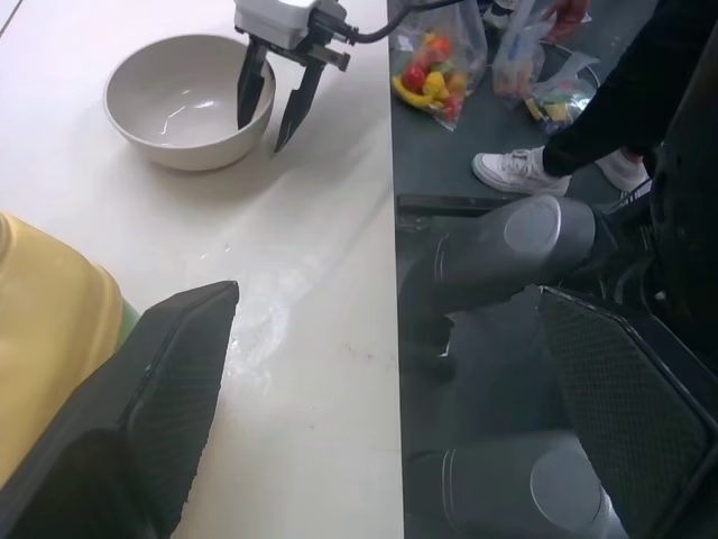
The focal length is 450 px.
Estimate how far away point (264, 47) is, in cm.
32.7
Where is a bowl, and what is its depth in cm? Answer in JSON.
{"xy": [171, 96], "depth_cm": 38.6}
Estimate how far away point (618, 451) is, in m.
0.07
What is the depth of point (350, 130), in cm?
41.2
